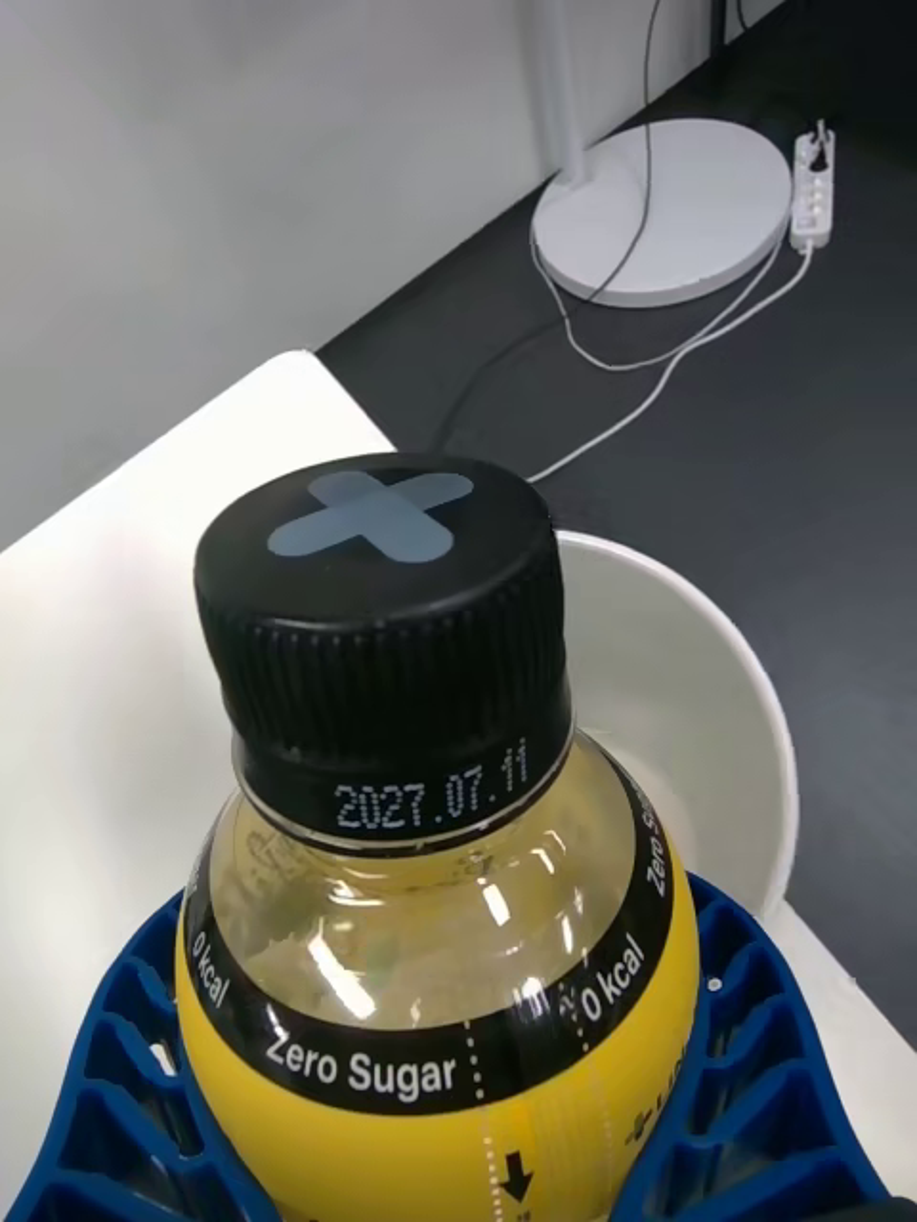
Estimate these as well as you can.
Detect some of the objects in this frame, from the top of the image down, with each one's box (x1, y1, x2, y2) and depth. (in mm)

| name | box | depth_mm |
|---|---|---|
| white round lamp base | [533, 120, 791, 307] | 1642 |
| white power strip | [791, 120, 837, 252] | 1635 |
| white bowl | [560, 531, 799, 920] | 348 |

